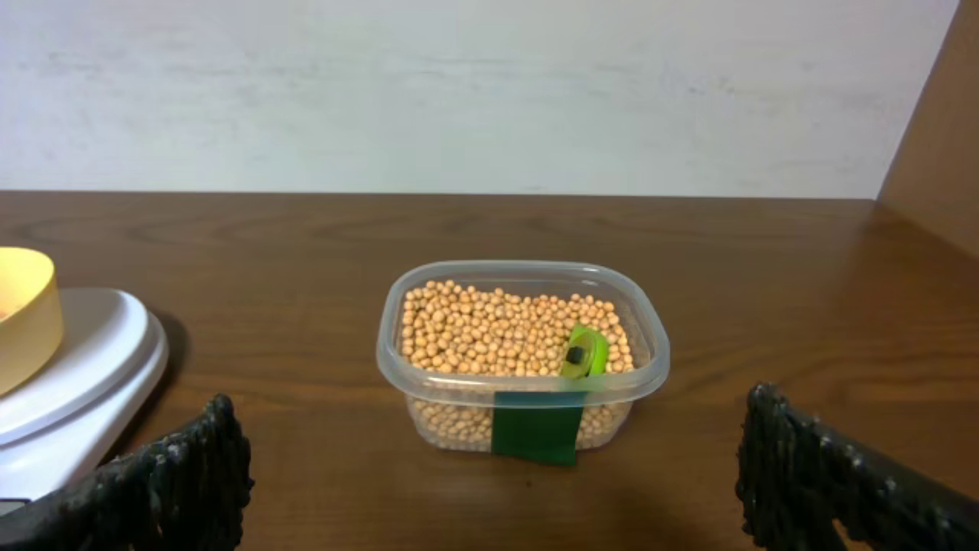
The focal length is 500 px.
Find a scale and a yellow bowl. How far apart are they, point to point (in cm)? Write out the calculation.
Scale: at (69, 410), depth ≈ 26.8 cm
Yellow bowl: at (32, 329), depth ≈ 26.6 cm
Gap in the image plane ≈ 4.8 cm
Depth gap = 26.8 - 26.6 = 0.2 cm
Straight-line distance = sqrt(gap in the image plane^2 + depth gap^2) = sqrt(4.8^2 + 0.2^2) = 4.8 cm
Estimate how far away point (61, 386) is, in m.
0.275
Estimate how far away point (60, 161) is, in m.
0.566
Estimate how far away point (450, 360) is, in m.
0.283
